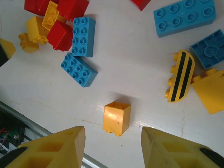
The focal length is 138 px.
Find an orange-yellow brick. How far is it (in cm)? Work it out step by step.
Position in the image: (117, 118)
Edges: (115, 134), (118, 102)
Span in the image = sqrt((118 - 115)^2 + (134 - 102)^2) = 32 px
True span ≈ 4.9 cm
Depth = focal length * true span / span in the image = 138 * 4.9 / 32 = 21.1 cm
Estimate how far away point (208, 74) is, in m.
0.15
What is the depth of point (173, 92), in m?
0.16
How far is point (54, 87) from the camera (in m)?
0.29
